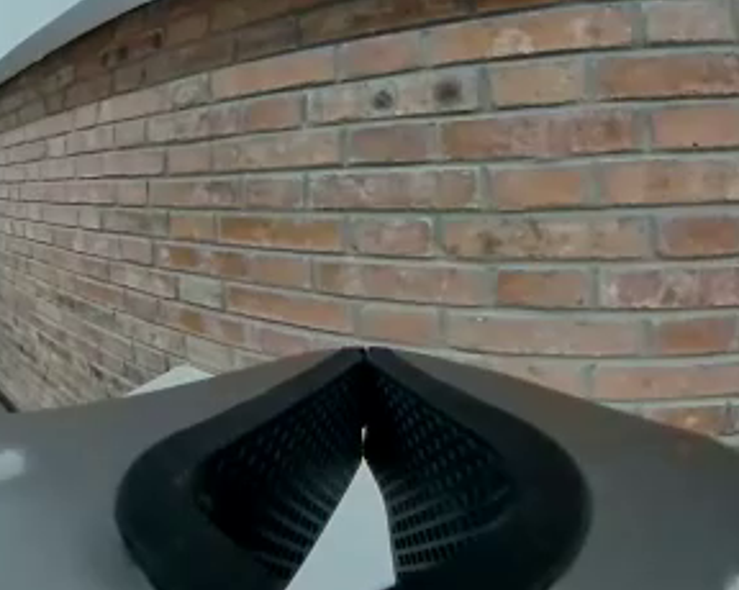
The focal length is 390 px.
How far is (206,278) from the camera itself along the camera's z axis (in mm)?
647

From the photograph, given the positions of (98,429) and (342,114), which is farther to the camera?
(342,114)

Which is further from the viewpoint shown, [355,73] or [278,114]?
[278,114]

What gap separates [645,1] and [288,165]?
495 millimetres

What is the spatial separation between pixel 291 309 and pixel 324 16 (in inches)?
16.74

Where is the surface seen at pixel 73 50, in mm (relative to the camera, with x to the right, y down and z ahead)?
(-732, -532, 664)

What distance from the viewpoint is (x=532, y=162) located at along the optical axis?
0.391 metres

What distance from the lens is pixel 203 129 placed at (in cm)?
55.7

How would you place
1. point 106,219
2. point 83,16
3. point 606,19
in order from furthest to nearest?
point 106,219 → point 83,16 → point 606,19

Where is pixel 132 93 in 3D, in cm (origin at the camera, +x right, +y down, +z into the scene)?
(-47.1, -36.1, 60.8)

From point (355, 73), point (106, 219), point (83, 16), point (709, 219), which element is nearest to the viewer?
point (709, 219)

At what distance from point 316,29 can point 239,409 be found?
511 millimetres

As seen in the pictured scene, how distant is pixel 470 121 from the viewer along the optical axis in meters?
0.401

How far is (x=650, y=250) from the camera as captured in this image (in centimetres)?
37.4

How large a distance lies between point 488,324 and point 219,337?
1.488 feet

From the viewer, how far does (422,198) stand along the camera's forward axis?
455 mm

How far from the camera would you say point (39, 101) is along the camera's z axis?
78.0cm

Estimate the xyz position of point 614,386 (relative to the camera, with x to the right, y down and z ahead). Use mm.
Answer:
(291, 124, 440)

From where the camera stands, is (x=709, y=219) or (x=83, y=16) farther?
(x=83, y=16)

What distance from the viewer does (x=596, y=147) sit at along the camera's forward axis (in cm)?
35.9

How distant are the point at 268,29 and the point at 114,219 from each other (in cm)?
53.1

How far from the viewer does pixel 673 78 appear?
0.299m

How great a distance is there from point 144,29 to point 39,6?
24.7cm
